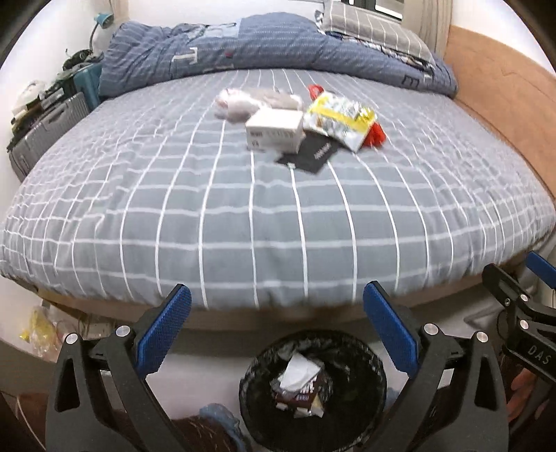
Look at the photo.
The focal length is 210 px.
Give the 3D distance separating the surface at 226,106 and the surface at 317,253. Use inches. Approximately 11.6 inches.
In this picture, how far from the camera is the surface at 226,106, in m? Approximately 0.321 meters.
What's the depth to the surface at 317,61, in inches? Approximately 28.3 inches.
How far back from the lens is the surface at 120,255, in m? Approximately 0.183 meters.
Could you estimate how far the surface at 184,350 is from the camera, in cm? Approximately 55.2 centimeters.
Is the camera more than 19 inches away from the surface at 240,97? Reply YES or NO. NO.
